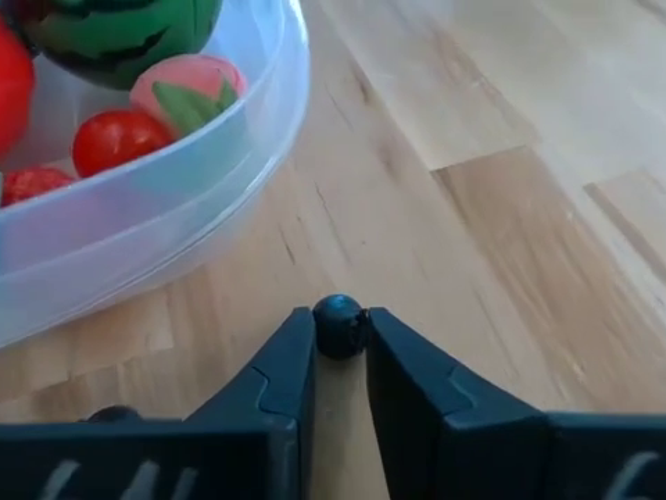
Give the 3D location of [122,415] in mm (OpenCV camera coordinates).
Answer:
(-46, 36, 94)

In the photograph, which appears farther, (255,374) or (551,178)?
(551,178)

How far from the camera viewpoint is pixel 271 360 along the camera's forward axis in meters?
0.08

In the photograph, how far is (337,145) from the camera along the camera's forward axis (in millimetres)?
151

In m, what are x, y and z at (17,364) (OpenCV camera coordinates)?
(-0.077, 0.028, 0.104)

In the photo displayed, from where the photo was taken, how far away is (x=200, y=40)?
0.13 metres

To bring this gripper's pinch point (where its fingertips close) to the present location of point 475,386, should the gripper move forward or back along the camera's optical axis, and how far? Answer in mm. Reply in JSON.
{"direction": "back", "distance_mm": 39}

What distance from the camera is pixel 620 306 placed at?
130 mm

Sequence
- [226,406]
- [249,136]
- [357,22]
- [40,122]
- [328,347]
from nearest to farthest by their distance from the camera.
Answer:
[226,406] < [249,136] < [328,347] < [40,122] < [357,22]

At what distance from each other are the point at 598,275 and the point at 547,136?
57 mm

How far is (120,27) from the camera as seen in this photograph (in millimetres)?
109

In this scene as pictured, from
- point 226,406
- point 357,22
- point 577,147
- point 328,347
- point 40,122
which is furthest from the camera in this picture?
point 357,22

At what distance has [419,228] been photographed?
13.7 centimetres

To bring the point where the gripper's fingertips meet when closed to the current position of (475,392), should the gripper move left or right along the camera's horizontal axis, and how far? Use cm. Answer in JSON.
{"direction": "right", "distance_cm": 1.9}

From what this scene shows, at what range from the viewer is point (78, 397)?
4.02 inches

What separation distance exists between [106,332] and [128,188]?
56mm

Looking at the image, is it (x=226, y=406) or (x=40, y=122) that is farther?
(x=40, y=122)

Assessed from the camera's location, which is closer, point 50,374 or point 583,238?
point 50,374

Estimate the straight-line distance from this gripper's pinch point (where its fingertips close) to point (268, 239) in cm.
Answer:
3.7

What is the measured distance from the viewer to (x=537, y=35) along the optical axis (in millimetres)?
197

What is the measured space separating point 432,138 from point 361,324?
0.08 m

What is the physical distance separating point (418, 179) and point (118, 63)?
3.71 inches

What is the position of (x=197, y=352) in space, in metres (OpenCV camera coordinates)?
(-0.034, 0.026, 0.111)

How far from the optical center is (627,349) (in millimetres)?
124

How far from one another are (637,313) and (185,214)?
0.12 metres

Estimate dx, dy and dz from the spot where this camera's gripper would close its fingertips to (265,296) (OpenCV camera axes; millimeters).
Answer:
(-20, -7, 11)

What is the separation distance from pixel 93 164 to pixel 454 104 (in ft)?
0.41
